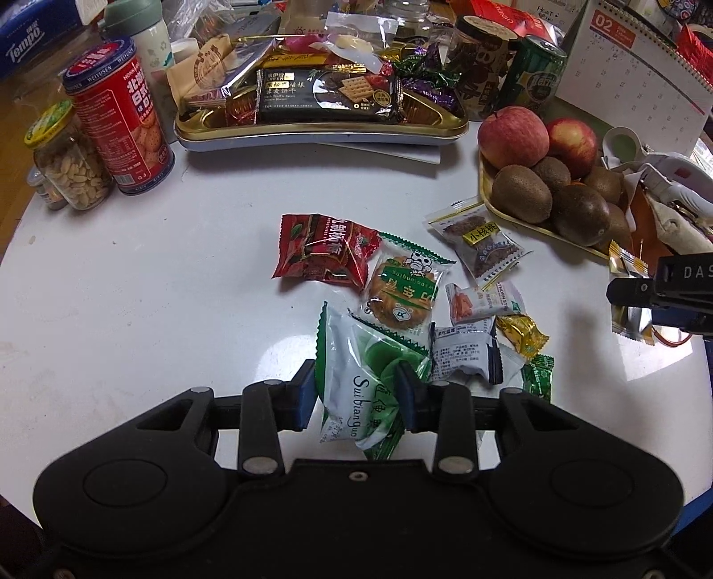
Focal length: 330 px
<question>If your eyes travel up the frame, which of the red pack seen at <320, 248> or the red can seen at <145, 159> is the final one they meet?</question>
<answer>The red can.</answer>
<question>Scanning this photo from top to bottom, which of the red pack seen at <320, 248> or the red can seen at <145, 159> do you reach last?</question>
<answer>The red pack.</answer>
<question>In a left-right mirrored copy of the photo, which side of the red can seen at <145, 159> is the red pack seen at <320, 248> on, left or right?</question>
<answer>Left.</answer>
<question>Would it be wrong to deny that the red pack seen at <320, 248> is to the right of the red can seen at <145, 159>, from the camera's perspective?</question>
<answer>Yes.</answer>
